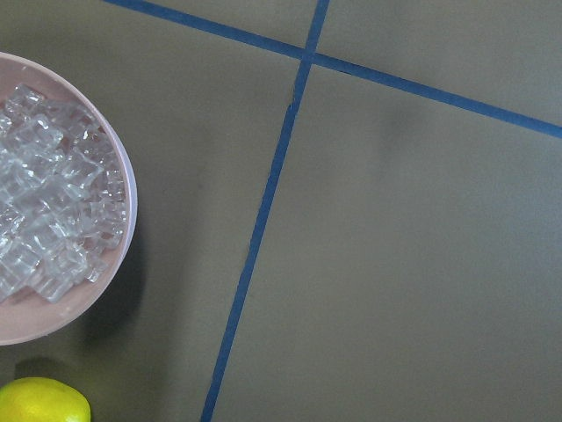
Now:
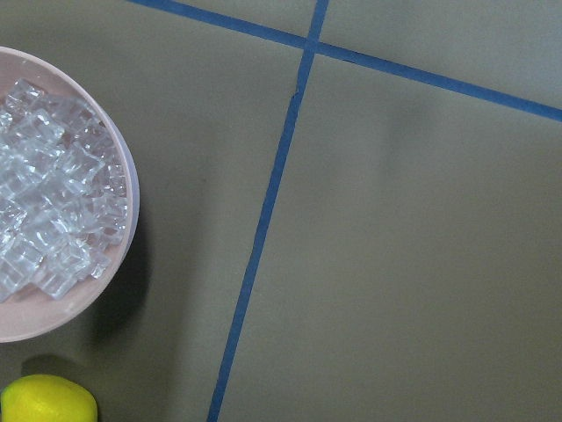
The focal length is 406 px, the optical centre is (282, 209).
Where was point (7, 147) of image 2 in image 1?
[5, 151]
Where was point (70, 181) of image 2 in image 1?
[69, 186]
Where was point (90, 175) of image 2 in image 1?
[88, 180]
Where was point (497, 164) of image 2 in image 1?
[487, 175]
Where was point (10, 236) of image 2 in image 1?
[7, 239]
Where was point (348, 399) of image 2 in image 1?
[339, 403]
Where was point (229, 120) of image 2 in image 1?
[226, 128]
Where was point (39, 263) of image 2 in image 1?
[35, 266]
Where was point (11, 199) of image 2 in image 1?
[10, 202]
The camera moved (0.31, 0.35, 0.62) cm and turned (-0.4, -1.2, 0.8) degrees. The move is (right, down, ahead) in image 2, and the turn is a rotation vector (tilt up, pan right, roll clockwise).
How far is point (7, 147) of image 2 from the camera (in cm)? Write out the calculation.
In image 1: (5, 151)
Lens distortion: small
With the camera's turn undone = (5, 151) rotated by (0.4, 1.2, -0.8) degrees = (16, 153)
Parallax in x = 16 − 7 = 9 px, too small to triangulate
Depth by eye ≈ 30.4 cm
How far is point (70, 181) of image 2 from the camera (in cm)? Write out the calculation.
In image 1: (69, 186)
Lens distortion: small
With the camera's turn undone = (69, 186) rotated by (0.4, 1.2, -0.8) degrees = (79, 186)
Parallax in x = 79 − 70 = 9 px, too small to triangulate
Depth by eye ≈ 31.2 cm
